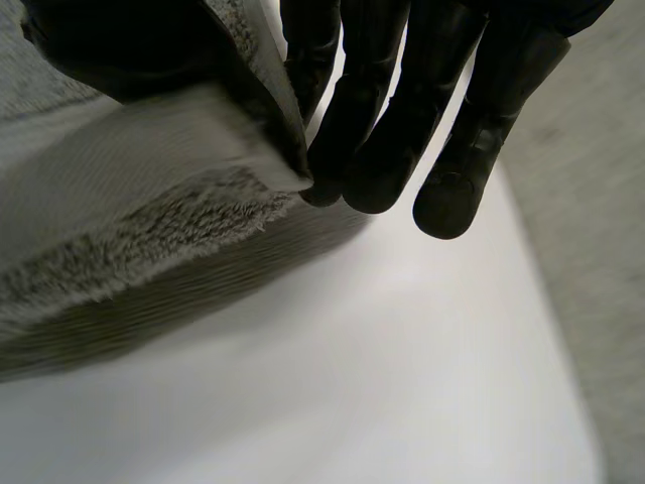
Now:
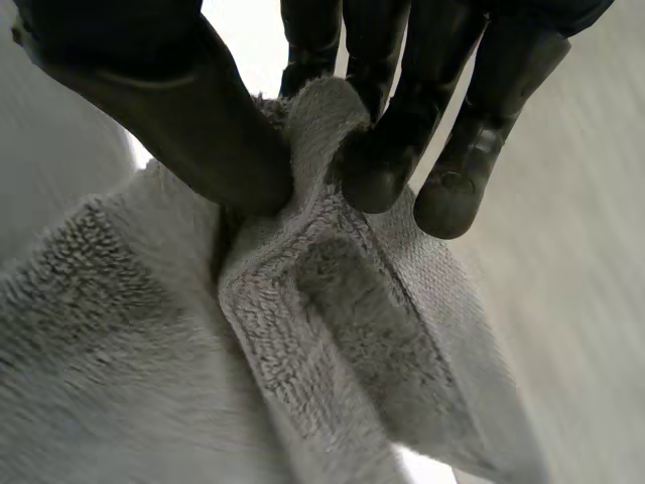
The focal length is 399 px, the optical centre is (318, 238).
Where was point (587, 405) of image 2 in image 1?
out of view
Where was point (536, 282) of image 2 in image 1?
out of view
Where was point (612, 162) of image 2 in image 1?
out of view
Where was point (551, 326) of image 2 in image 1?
out of view
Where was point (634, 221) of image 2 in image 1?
out of view
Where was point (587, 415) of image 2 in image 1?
out of view
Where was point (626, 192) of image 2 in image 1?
out of view
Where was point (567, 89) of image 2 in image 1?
out of view
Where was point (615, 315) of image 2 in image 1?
out of view
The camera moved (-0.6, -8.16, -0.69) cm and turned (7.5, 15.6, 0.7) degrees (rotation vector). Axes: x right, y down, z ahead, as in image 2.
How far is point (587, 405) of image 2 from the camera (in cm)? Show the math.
Same point in image 1: out of view, so can't triangulate
Depth ≈ 48.8 cm
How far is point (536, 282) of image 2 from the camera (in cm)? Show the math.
Same point in image 1: out of view, so can't triangulate
Depth ≈ 51.8 cm
